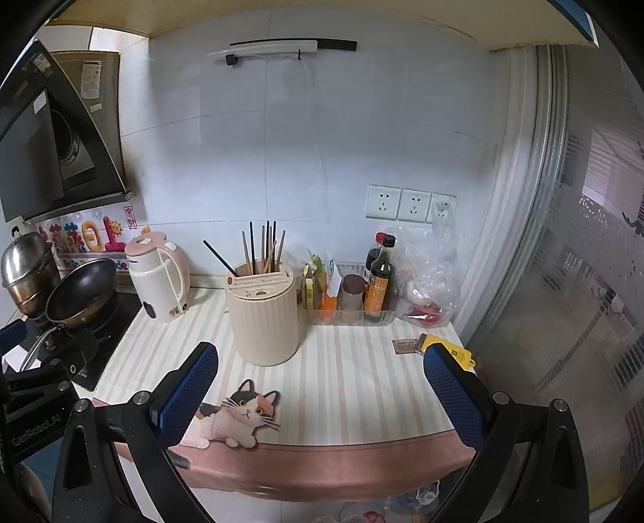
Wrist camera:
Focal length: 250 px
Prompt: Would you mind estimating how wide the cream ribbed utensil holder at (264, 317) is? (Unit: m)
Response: roughly 0.15 m

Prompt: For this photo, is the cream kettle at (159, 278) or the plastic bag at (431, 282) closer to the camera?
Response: The cream kettle, I think.

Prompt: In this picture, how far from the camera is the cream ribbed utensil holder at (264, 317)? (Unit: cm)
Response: 47 cm, roughly.

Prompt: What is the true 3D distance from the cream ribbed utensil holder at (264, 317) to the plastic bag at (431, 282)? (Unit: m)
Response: approx 0.47 m

